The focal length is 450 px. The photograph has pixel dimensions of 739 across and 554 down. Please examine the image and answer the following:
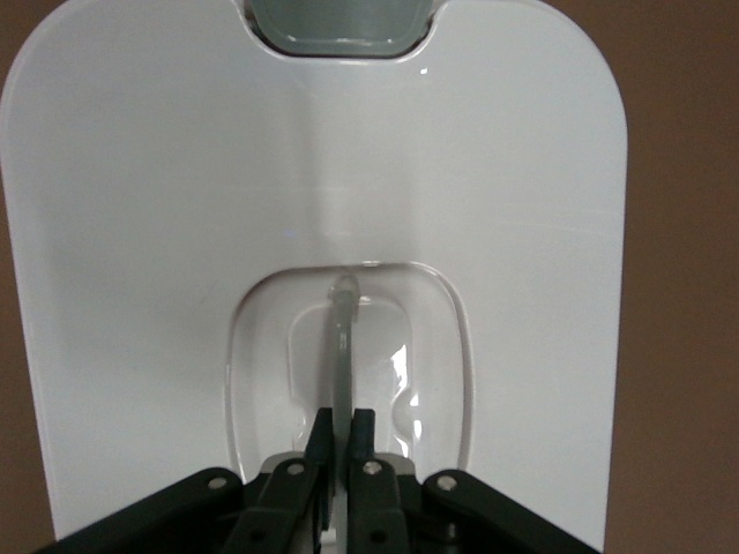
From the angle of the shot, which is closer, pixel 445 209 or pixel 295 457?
pixel 295 457

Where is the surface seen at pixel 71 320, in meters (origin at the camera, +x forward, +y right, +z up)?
(0.171, -0.117, -0.015)

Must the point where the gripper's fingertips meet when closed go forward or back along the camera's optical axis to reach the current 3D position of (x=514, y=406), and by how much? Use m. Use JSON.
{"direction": "forward", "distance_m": 0.030}

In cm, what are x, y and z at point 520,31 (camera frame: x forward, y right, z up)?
(17.0, 5.6, 9.6)

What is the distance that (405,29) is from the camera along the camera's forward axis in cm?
16.4

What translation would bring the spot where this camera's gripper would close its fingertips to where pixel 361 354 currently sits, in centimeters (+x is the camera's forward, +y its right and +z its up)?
(1.0, 0.6, 3.4)

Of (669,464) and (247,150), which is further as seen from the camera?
(669,464)

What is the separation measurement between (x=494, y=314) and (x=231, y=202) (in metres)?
0.115

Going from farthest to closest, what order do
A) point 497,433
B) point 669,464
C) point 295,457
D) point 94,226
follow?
point 669,464 > point 497,433 > point 94,226 > point 295,457

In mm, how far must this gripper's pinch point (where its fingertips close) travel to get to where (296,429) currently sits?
24

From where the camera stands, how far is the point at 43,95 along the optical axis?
0.157 metres

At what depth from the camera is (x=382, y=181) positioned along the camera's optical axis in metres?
0.174

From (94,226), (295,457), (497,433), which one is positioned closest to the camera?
(295,457)

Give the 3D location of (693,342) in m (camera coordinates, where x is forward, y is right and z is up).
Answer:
(0.367, 0.265, -0.050)

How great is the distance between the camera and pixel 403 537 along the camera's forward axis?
0.086 metres

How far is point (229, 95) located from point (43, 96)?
0.211 ft

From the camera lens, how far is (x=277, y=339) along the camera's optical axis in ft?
0.570

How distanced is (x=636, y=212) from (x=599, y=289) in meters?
0.197

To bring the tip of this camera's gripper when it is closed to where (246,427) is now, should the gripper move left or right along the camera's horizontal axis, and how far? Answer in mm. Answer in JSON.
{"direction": "left", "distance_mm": 39}

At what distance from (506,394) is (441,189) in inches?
3.61

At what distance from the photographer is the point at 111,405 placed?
0.584 ft

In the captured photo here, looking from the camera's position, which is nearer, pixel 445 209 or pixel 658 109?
pixel 445 209

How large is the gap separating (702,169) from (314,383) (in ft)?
1.163

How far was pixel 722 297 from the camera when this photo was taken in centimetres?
36.4

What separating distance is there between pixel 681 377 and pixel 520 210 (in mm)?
294

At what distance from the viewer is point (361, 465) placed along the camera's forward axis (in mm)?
120

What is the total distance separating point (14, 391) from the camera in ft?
0.715
